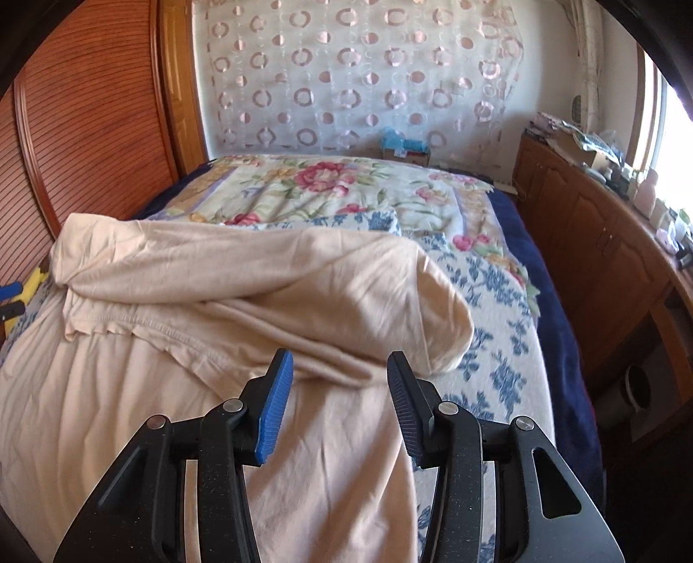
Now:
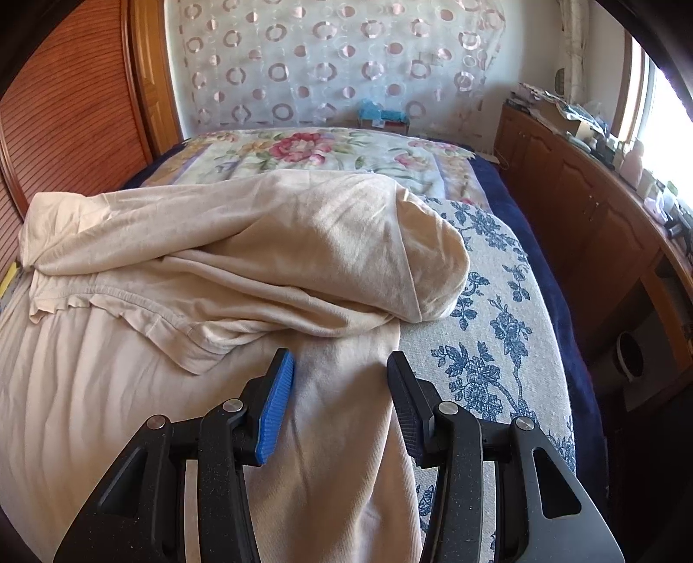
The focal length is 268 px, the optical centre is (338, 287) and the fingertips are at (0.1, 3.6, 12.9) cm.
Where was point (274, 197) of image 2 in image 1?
[311, 260]
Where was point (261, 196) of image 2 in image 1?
[299, 256]
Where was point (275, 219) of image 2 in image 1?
[314, 284]
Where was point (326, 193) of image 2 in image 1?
[358, 264]
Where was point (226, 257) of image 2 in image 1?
[267, 310]
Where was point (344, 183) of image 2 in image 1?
[373, 252]
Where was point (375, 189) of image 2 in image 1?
[399, 258]
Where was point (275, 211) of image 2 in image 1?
[313, 276]
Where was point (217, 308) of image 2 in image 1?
[259, 355]
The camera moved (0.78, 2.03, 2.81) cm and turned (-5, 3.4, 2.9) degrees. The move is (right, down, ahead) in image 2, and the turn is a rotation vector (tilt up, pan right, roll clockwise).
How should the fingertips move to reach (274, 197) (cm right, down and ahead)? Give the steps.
Same point in image 1: (311, 260)
Lens distortion: too large to triangulate
Depth by eye ≈ 14.9 cm
Right of the camera ≈ -3.8 cm
Down from the camera ≈ -5.3 cm
Offset = (right, down, depth) - fingertips = (-3.8, -5.3, 14.9) - (0.1, 3.6, 12.9) = (-3.9, -8.9, 2.0) cm
Between the fingers? no
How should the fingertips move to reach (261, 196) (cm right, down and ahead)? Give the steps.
Same point in image 1: (299, 256)
Lens distortion: too large to triangulate
Depth by eye ≈ 15.4 cm
Right of the camera ≈ -4.8 cm
Down from the camera ≈ -5.6 cm
Offset = (right, down, depth) - fingertips = (-4.8, -5.6, 15.4) - (0.1, 3.6, 12.9) = (-4.9, -9.2, 2.5) cm
Between the fingers? no
